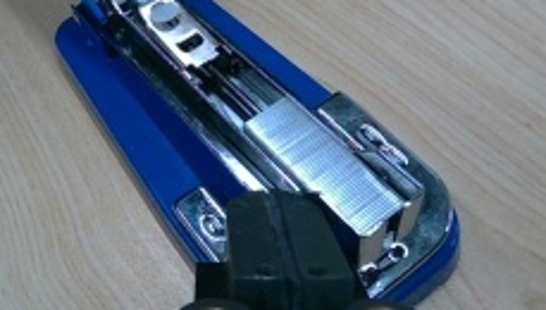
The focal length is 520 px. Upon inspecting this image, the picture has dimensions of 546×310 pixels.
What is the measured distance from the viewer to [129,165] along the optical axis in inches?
5.57

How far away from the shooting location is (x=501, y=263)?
128 mm

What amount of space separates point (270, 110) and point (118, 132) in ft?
0.162

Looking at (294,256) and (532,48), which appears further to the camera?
(532,48)

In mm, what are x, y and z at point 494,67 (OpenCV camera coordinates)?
(65, -25, 164)

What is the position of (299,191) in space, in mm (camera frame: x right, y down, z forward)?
(5, 7, 96)

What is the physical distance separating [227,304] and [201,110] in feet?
0.225

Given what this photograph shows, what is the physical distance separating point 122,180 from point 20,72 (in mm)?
61

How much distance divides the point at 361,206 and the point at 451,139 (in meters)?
0.059

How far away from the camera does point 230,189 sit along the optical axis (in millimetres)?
125

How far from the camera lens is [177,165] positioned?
0.437 ft

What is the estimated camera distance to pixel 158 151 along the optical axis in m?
0.137

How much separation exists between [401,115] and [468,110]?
19 mm

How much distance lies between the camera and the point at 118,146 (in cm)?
14.3

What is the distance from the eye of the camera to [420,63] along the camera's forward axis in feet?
0.543

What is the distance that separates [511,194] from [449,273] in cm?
3.0

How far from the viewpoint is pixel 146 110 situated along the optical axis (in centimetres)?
14.4

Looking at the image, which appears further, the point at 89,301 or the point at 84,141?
the point at 84,141

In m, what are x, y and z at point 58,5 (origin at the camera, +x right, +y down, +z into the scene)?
(-0.079, -0.055, 0.189)

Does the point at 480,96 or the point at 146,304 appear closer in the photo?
the point at 146,304

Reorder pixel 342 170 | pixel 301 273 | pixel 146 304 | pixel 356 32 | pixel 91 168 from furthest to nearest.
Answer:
1. pixel 356 32
2. pixel 91 168
3. pixel 146 304
4. pixel 342 170
5. pixel 301 273

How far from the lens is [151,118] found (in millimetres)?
143

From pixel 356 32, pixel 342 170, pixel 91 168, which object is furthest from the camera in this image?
pixel 356 32
